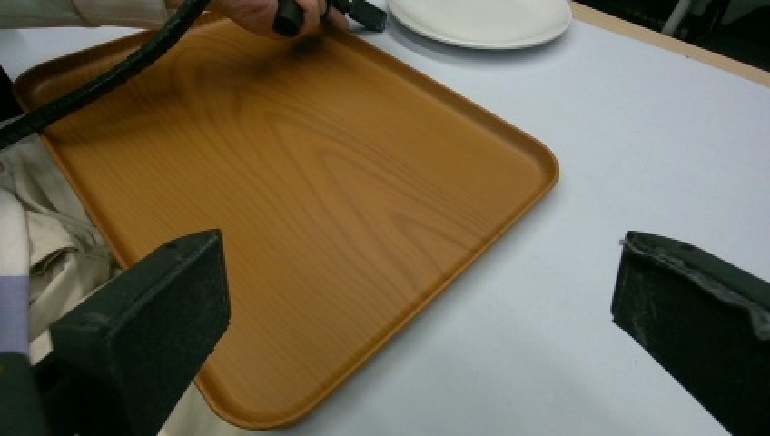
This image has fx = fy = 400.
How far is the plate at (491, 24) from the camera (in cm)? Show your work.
Actual size ≈ 17.3 cm
Edge pixels: (404, 24), (569, 24)
Size in the image = 569 − 404 = 165 px
Distance from the camera = focal length × actual size ÷ size in the image = 400 × 17.3 ÷ 165 = 41.9 cm
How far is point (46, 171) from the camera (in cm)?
32.3
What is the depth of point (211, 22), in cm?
41.2
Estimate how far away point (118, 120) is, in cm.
31.1
